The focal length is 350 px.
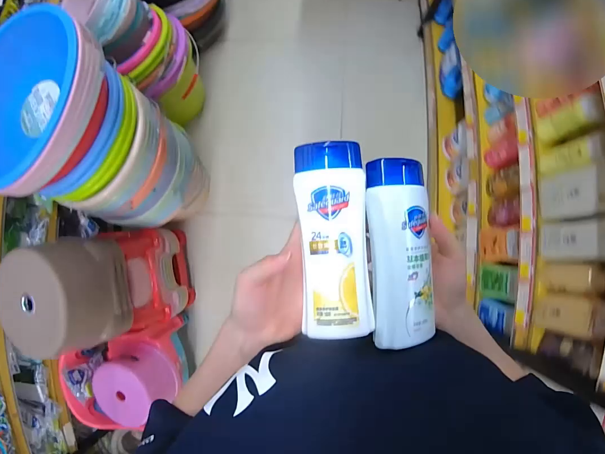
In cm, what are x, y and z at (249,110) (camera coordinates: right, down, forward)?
(-22.8, -49.2, 140.2)

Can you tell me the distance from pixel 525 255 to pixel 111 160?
865mm

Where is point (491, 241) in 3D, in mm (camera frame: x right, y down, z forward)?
(461, 37, 755)

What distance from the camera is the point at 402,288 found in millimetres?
259

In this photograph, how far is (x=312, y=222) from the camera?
0.862 ft

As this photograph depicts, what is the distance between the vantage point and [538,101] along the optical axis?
561 millimetres

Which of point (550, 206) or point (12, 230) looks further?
point (12, 230)

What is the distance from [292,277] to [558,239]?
1.679 ft

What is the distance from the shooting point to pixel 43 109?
51.5 centimetres

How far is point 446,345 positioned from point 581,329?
364mm

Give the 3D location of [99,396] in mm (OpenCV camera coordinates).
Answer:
(-616, 510, 822)

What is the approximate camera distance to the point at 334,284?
256 mm

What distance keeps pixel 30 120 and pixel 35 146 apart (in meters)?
0.18

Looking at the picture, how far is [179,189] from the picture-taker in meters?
0.96

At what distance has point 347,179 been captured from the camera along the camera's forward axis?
0.26m

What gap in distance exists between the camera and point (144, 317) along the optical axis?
3.126 ft

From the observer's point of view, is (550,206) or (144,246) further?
(144,246)

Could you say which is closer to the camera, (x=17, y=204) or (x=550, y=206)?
(x=550, y=206)

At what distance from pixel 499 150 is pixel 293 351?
0.78m

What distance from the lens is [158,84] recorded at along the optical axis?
3.114 feet

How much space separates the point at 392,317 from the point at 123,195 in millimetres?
724
